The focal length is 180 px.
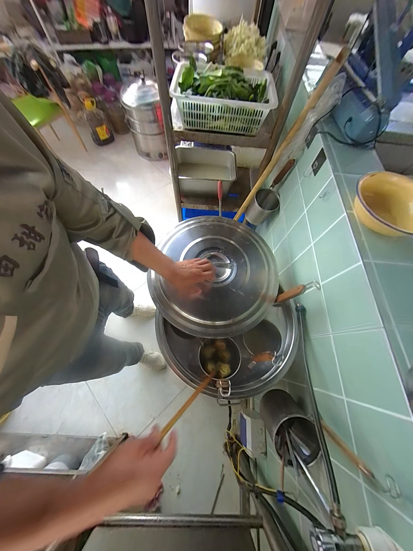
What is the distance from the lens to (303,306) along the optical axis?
0.605 metres

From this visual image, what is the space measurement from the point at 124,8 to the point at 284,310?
2501mm

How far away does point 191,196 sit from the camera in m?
1.075

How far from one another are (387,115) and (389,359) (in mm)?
636

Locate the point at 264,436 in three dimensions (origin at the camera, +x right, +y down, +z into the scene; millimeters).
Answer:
(276, 764, 831)

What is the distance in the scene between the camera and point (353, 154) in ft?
1.896

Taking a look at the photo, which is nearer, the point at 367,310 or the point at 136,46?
the point at 367,310

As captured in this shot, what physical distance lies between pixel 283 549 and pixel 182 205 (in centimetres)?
139.9

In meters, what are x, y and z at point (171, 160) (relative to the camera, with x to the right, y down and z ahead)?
(-0.168, -0.555, 0.849)

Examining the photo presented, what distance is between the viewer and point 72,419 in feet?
3.358

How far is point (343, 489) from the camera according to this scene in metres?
0.457

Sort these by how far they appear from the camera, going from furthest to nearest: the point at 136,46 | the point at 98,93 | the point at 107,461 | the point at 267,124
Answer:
the point at 98,93, the point at 136,46, the point at 267,124, the point at 107,461

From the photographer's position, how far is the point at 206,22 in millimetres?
700

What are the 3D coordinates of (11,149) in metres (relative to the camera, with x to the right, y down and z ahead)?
(-0.169, -0.109, 0.152)

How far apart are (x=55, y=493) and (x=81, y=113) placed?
268.2cm

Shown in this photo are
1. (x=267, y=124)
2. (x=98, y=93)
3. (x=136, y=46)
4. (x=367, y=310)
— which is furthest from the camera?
(x=98, y=93)

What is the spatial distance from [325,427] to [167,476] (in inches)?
43.84

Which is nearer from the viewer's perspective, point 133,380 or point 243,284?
point 243,284

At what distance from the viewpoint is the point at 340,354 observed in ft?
1.482

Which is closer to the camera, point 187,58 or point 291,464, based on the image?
point 291,464

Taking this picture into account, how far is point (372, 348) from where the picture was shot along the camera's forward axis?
1.217 ft

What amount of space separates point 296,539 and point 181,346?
2.217 ft

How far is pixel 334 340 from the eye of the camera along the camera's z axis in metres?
0.470
